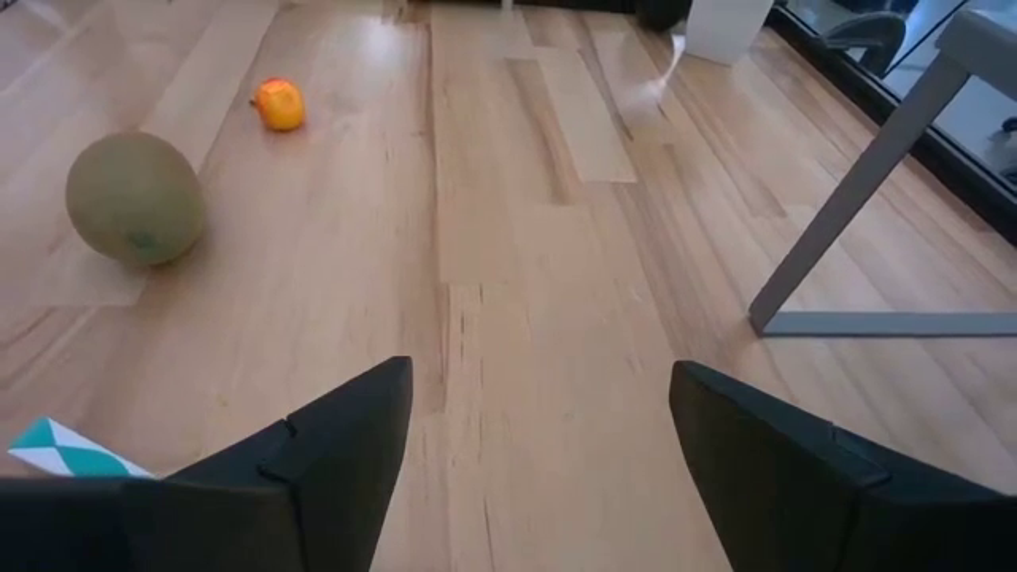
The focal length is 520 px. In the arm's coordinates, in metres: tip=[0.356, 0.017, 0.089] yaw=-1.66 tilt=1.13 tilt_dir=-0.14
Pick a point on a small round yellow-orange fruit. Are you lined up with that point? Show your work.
Small round yellow-orange fruit: at (277, 102)
Going straight down, the gripper lands at: (504, 545)
Error right in the image ≈ -0.146 m
Error up in the image ≈ 0.246 m
Image right, in the arm's axes = (cos(yaw), sin(yaw)) = (cos(-1.66), sin(-1.66)) = (-0.089, -0.996)
Image up, in the arm's axes = (-sin(yaw), cos(yaw)) = (0.996, -0.089)
Move = error right × image right + error up × image up = -0.146 × (-0.089, -0.996) + 0.246 × (0.996, -0.089) = (0.258, 0.124) m
New position = tip + move = (0.356, 0.017) + (0.258, 0.124) = (0.614, 0.141) m
Length of the move = √(0.258² + 0.124²) = 0.286 m
Lined up (within 0.02 m)? 0.286 ≥ 0.02, so no
